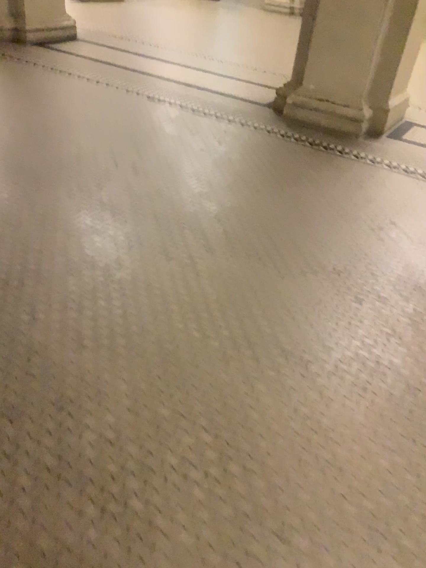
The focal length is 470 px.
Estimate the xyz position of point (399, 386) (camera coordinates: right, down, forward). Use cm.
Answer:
(66, 38, 167)

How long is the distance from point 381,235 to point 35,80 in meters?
3.56

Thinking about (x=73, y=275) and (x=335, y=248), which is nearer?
(x=73, y=275)

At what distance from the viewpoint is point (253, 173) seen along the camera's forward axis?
315 cm

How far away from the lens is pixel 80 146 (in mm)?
3199

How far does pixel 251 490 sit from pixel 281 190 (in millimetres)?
2046

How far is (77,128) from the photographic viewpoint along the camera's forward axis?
3.48 metres

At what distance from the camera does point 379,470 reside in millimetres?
1369

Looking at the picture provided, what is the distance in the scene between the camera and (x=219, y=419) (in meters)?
1.46

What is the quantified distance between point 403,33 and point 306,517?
3.86 meters

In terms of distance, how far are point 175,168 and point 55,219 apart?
986 millimetres

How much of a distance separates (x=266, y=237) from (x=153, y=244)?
23.2 inches

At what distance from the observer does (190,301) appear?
1.93 meters

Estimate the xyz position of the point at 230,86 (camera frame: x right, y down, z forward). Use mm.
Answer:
(196, -2019, 4980)

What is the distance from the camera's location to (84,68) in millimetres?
4914

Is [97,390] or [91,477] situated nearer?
[91,477]

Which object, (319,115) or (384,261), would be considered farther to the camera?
(319,115)

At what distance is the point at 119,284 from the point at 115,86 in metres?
3.22

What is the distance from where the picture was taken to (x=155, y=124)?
12.4ft

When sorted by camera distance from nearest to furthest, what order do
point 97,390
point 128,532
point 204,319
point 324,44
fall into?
point 128,532 < point 97,390 < point 204,319 < point 324,44

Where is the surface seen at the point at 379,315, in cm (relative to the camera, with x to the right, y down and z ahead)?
(71, 16, 200)

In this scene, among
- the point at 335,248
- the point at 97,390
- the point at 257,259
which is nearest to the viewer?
the point at 97,390

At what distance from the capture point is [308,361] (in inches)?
67.2
